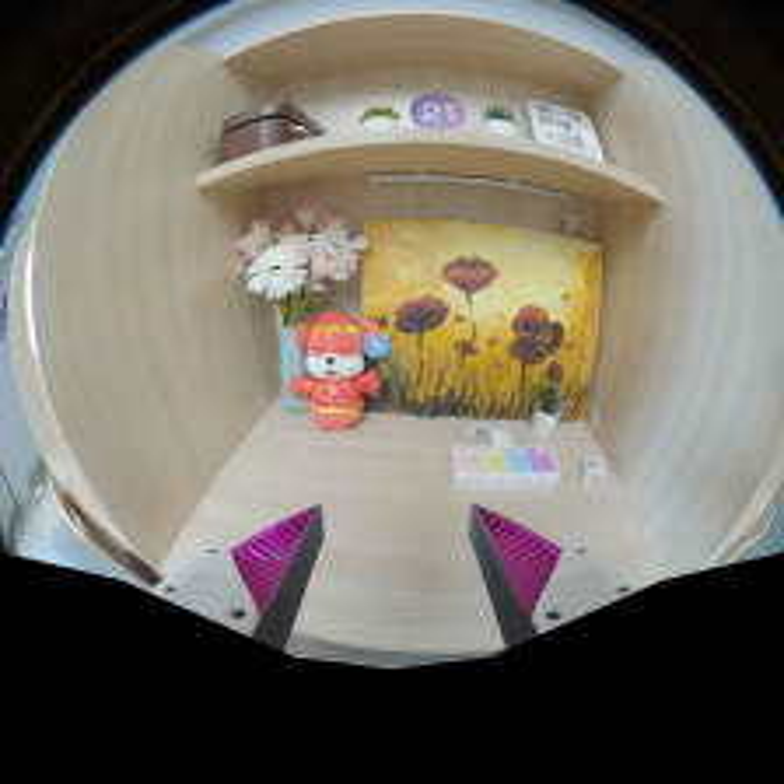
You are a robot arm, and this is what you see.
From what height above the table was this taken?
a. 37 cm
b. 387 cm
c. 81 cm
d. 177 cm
a
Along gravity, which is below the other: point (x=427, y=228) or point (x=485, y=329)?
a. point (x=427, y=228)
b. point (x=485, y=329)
b
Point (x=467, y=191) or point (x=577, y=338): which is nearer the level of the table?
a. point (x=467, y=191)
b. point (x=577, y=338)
b
